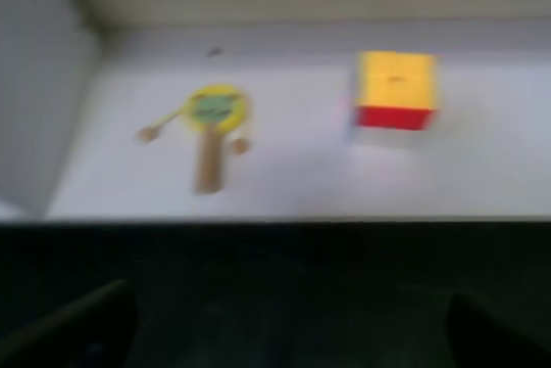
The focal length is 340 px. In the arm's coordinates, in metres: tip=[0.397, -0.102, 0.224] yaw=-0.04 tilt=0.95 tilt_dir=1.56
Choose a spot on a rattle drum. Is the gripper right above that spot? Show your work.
Rattle drum: pixel (211, 122)
Where the gripper would land: (305, 330)
Gap right in the picture ≈ -0.082 m
Gap up in the picture ≈ 0.161 m
Picture right, in the arm's axes = (cos(yaw), sin(yaw)) = (cos(-0.04), sin(-0.04)) = (0.999, -0.040)
Picture up, in the arm's axes = (-sin(yaw), cos(yaw)) = (0.040, 0.999)
Move = gap right * picture right + gap up * picture up = -0.082 * (0.999, -0.040) + 0.161 * (0.040, 0.999) = (-0.075, 0.164) m
Goal = tip + move = (0.397, -0.102) + (-0.075, 0.164) = (0.322, 0.062) m
Length of the move = sqrt((-0.075)^2 + 0.164^2) = 0.180 m
Lined up (within 0.02 m)? 0.180 >= 0.02, so no
